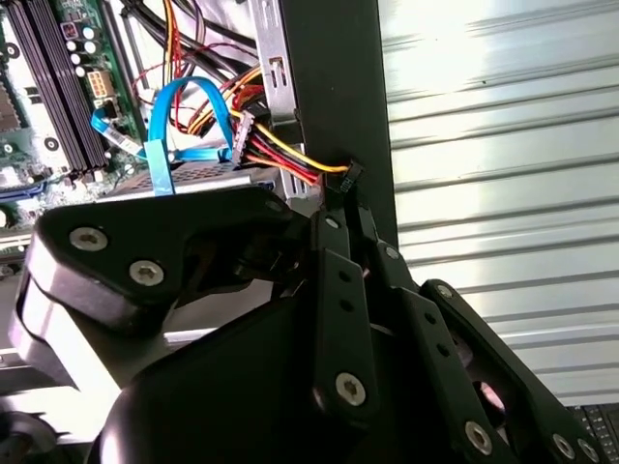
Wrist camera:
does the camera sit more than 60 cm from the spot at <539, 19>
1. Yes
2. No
2.
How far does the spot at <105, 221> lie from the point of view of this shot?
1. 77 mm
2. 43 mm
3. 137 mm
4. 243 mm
1.
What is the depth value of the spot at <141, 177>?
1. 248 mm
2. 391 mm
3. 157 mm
1.
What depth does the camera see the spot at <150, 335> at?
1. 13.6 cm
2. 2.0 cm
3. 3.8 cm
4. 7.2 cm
4.
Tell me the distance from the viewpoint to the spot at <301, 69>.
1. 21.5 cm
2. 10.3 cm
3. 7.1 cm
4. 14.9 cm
4.
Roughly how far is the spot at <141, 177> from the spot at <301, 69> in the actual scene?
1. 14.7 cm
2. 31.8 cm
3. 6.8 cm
1.
